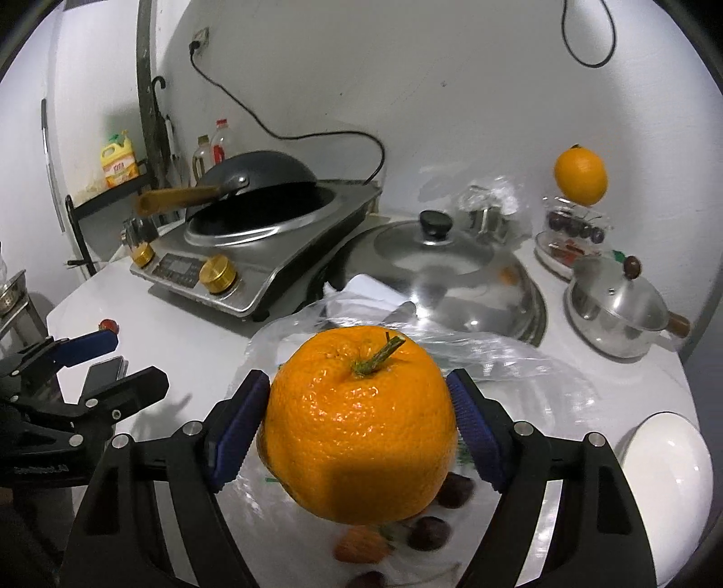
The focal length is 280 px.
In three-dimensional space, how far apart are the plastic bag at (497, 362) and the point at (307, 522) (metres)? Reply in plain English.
The straight-line distance between the plastic bag at (497, 362) and the point at (307, 522) is 0.183 m.
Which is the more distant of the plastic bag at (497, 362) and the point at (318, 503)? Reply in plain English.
In terms of distance to the camera, between the plastic bag at (497, 362) and the point at (318, 503) the larger belongs to the plastic bag at (497, 362).
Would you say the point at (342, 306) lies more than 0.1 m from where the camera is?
yes
